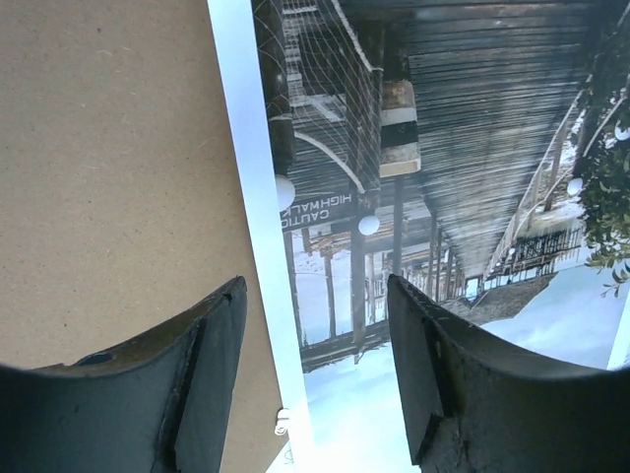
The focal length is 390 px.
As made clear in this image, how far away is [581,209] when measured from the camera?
257mm

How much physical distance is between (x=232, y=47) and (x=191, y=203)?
0.244 ft

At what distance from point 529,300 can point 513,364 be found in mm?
241

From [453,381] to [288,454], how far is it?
24.0cm

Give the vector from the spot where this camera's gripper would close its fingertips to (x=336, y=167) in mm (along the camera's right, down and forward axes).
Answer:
(10, -56, 52)

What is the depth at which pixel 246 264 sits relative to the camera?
0.211 m

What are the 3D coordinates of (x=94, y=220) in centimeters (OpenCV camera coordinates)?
(-10.7, -0.8, 18.2)

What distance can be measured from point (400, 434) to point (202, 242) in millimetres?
219

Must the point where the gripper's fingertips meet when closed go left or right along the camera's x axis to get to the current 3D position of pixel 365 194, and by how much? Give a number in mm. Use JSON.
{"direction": "right", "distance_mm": 27}

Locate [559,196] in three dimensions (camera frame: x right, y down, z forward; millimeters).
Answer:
(155, -27, 248)

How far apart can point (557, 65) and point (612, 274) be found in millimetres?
174

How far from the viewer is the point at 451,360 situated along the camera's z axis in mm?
80

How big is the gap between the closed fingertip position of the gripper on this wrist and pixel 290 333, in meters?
0.095

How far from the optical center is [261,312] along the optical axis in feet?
0.737

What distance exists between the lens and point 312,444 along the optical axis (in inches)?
10.98

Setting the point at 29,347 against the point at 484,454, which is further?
the point at 29,347

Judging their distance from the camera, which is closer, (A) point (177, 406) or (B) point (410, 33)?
(A) point (177, 406)

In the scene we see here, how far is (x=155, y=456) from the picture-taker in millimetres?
71

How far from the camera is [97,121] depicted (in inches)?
6.56

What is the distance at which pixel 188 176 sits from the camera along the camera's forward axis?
0.607 ft

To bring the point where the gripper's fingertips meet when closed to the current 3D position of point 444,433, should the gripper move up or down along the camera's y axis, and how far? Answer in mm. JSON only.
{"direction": "down", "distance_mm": 24}

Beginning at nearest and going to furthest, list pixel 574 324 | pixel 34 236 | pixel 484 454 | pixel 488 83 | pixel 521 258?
pixel 484 454 → pixel 34 236 → pixel 488 83 → pixel 521 258 → pixel 574 324

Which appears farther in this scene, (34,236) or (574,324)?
(574,324)

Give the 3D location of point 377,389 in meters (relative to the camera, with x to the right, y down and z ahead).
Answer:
(0.040, 0.108, 0.274)

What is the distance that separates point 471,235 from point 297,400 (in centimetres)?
15.7

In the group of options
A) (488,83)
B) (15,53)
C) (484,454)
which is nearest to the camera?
(484,454)

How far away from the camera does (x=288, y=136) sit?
0.189 meters
